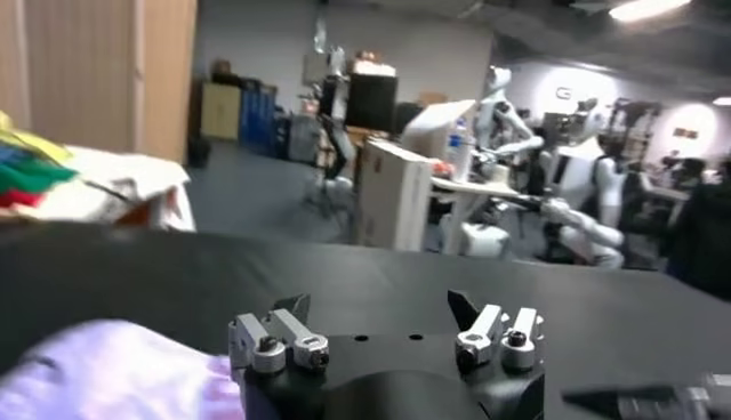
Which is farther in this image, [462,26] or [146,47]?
[462,26]

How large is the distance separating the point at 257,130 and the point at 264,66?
3.860 feet

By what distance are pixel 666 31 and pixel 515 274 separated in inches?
269.77

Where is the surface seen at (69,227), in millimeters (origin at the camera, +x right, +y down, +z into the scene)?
(-446, 25, 558)

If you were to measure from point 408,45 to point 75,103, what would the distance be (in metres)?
5.83

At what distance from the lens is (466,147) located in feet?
4.88

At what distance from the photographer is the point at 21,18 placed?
1696 mm

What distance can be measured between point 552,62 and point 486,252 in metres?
4.64

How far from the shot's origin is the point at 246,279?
49.4 centimetres

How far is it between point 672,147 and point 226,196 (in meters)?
6.23

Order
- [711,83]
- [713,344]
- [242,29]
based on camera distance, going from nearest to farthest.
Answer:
[713,344], [711,83], [242,29]

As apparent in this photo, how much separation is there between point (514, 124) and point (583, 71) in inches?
170.78

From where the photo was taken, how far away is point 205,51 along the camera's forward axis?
685.5 cm

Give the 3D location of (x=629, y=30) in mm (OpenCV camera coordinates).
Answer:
(3950, -2703, 5557)

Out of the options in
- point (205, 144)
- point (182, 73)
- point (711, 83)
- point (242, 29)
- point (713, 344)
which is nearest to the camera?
point (713, 344)

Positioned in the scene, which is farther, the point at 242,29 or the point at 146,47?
the point at 242,29

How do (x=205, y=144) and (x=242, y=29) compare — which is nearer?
(x=205, y=144)

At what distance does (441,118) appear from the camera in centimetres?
267.8

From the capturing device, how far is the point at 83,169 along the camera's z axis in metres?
0.87

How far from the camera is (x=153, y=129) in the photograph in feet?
6.72

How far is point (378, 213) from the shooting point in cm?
166.8

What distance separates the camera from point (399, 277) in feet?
1.87

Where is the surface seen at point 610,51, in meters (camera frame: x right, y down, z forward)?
(3.773, -2.453, 5.731)
